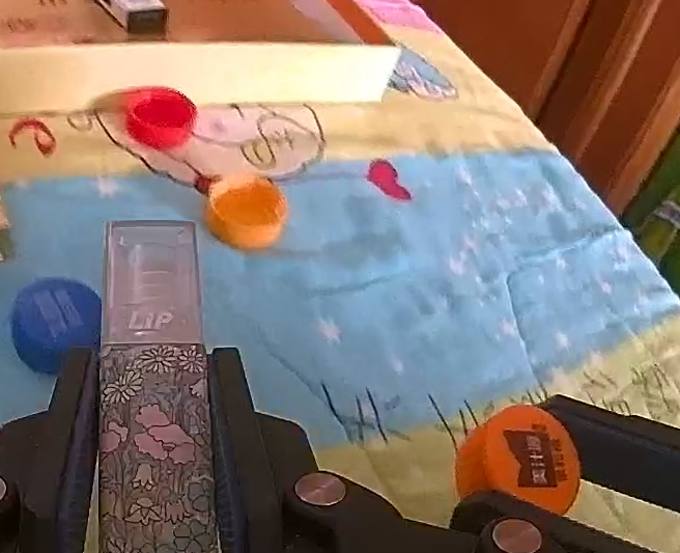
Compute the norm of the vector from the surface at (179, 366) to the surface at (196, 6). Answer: 0.296m
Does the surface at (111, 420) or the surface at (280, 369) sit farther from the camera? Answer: the surface at (280, 369)
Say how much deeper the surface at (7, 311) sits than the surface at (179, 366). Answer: 0.072m
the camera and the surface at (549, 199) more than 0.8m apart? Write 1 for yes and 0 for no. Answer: 0
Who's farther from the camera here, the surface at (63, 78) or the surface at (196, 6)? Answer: the surface at (196, 6)
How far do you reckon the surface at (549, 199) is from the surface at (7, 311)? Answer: 0.269m
